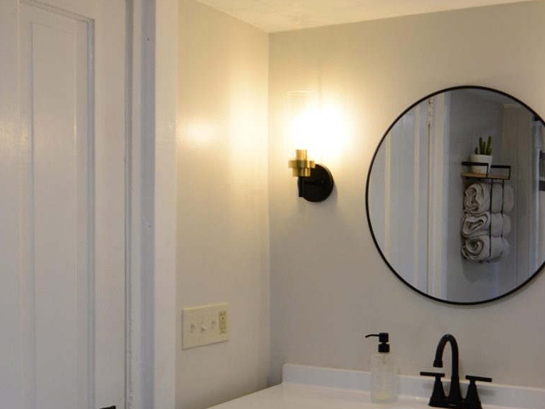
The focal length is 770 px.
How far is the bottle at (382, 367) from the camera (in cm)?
233.4
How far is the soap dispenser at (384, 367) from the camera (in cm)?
233.4
